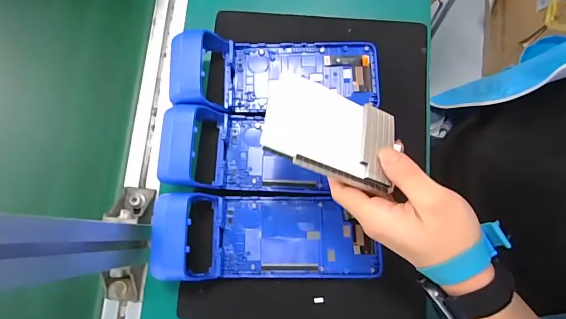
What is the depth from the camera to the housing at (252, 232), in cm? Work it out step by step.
Opposite edges: (151, 245), (380, 246)
Physical size across the view: about 22.9 cm
Apparent size = sqrt((380 - 151)^2 + (246 - 245)^2) = 229 px
Focal length: about 370 px
Depth = focal length * physical size / apparent size = 370 * 22.9 / 229 = 37.0 cm
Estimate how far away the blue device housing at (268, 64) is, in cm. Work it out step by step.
Opposite edges: (170, 68), (379, 84)
Physical size across the view: about 22.7 cm
Apparent size = sqrt((379 - 170)^2 + (84 - 68)^2) = 210 px
Depth = focal length * physical size / apparent size = 370 * 22.7 / 210 = 40.0 cm
